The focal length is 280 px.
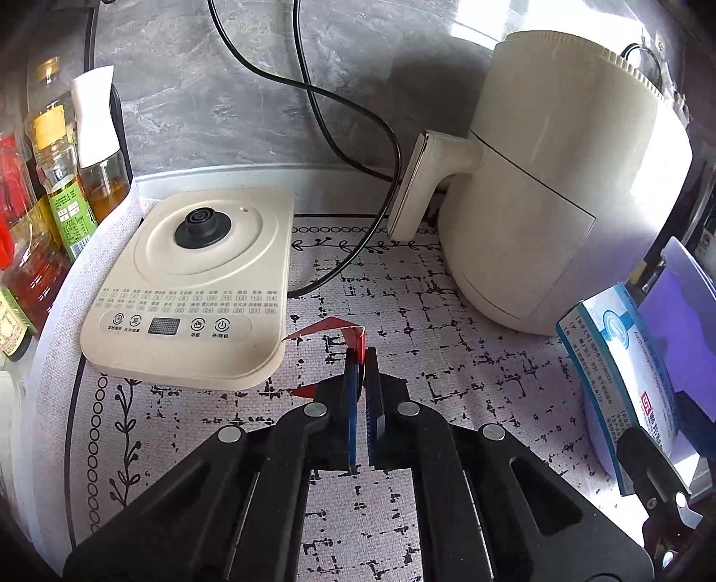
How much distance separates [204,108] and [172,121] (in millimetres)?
43

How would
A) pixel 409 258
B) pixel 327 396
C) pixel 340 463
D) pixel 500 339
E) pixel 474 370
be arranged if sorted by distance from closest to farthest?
pixel 340 463
pixel 327 396
pixel 474 370
pixel 500 339
pixel 409 258

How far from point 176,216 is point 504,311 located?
0.329m

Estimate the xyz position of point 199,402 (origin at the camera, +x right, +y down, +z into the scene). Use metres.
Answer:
(-0.104, 0.076, 0.149)

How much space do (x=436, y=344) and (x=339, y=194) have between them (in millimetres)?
206

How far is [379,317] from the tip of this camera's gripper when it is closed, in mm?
95

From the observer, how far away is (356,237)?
296 millimetres

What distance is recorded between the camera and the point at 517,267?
7.34 inches

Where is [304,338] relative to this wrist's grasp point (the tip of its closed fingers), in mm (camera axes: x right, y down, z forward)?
(-39, 3, 69)

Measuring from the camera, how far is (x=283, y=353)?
16.7 cm

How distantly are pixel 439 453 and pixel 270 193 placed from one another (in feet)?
0.961

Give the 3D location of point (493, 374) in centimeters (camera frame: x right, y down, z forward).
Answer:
(11.1, 7.2, 19.8)

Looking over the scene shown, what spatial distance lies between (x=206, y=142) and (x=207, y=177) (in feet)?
0.140

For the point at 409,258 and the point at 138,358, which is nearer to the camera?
the point at 138,358

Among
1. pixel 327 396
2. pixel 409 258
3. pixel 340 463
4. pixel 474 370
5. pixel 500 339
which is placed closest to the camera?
pixel 340 463

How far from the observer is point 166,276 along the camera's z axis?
182mm

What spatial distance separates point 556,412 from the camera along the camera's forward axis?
6.83 inches

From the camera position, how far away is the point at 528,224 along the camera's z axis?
0.167 m

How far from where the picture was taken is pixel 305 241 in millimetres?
279

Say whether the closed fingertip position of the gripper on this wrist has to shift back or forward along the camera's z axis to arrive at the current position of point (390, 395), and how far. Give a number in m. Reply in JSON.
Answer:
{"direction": "back", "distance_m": 0.041}

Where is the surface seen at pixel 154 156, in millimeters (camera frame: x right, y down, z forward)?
(-244, -158, 237)

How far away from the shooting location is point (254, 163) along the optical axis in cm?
28.4

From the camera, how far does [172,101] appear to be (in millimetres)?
199

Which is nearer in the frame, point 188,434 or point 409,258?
point 188,434

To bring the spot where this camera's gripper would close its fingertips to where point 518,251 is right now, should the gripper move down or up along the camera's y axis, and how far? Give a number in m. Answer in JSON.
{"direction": "up", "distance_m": 0.062}

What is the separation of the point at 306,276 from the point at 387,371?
11.1cm

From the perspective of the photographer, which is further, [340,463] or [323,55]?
[323,55]
